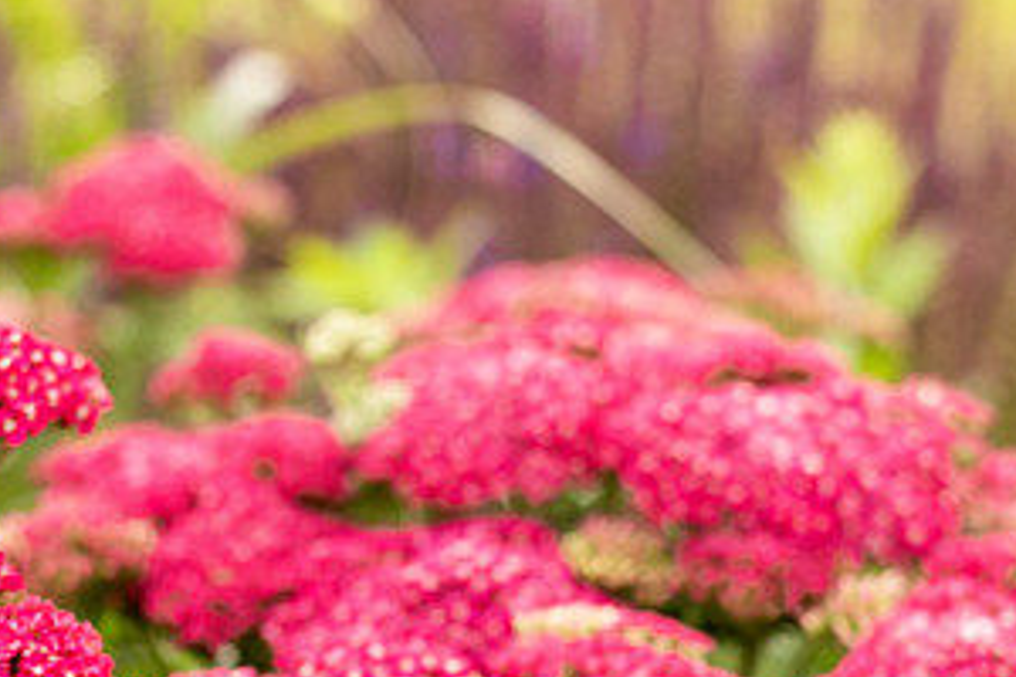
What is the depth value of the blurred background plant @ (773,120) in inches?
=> Its depth is about 33.9 inches.
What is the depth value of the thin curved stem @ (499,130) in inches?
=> Its depth is about 29.7 inches.
